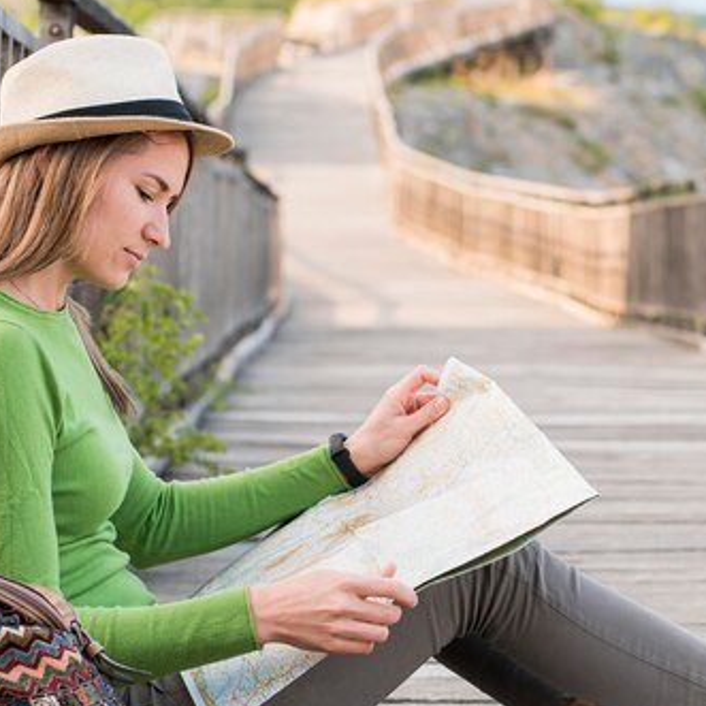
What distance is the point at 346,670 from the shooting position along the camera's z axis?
11.3 feet

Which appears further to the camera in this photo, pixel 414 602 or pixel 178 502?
pixel 178 502

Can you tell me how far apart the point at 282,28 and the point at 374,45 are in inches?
238

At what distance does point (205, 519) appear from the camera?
3.82 metres

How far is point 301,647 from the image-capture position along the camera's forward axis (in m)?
3.13

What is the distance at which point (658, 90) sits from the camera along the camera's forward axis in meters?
65.7

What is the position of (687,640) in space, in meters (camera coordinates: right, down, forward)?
(0.52, 0.44, 3.61)

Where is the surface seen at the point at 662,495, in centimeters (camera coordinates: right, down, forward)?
(107, 49, 808)

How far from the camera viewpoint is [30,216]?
10.8 ft

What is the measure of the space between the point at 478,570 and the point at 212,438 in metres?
4.17

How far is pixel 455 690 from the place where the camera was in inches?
192

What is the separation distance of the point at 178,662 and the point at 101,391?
489mm

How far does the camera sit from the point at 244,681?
3417 millimetres

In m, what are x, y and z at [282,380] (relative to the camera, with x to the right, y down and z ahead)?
(-0.39, 0.15, 13.08)

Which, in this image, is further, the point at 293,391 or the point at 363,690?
the point at 293,391

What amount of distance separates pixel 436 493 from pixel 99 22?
11.7 feet

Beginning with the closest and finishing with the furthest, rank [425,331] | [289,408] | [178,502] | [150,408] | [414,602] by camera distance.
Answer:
[414,602] → [178,502] → [150,408] → [289,408] → [425,331]

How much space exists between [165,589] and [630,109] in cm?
5565

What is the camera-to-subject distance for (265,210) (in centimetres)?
1871

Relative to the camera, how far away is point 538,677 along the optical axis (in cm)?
369

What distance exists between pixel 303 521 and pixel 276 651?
0.33 metres

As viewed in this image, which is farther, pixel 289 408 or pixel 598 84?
pixel 598 84

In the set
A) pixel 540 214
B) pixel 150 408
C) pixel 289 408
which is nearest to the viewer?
pixel 150 408
